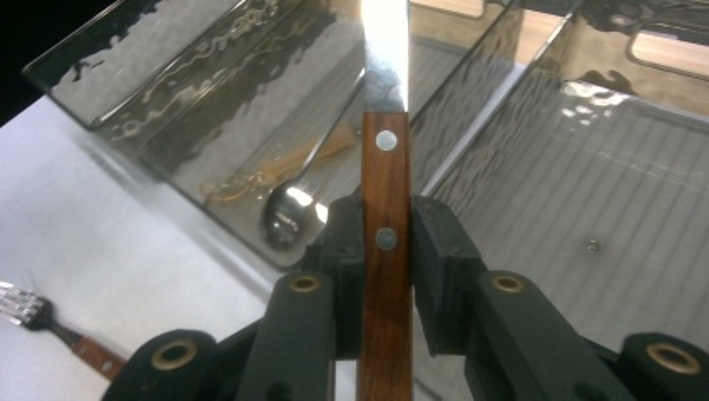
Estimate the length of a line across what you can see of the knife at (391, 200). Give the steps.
Actual size ≈ 1.1 cm
Edges: (363, 200), (408, 200)
Size in the image = 408 − 363 = 45 px
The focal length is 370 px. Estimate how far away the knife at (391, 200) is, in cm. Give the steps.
Distance from the camera = focal length × actual size / size in the image = 370 × 1.1 / 45 = 9.0 cm
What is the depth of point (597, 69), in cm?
26.9
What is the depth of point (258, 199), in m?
0.293
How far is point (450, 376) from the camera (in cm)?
20.1
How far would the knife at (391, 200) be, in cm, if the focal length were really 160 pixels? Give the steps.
Distance from the camera = focal length × actual size / size in the image = 160 × 1.1 / 45 = 3.9 cm
